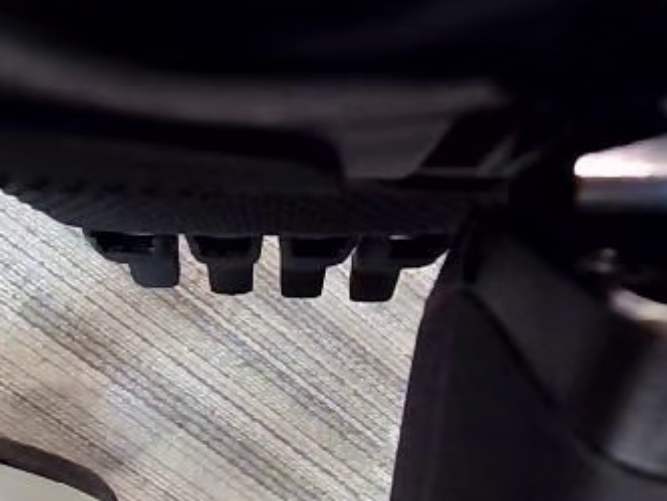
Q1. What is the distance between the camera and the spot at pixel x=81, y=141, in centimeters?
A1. The spot at pixel x=81, y=141 sits about 5.7 centimeters away.

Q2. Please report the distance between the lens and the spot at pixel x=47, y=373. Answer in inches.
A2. 15.8 inches from the camera.

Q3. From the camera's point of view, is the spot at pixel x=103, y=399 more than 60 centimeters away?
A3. No

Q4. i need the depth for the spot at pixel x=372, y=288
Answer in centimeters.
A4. Its depth is about 12.3 centimeters.

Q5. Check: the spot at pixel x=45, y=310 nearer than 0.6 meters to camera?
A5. Yes

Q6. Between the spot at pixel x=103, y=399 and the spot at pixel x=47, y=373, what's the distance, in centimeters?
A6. 4.3 centimeters

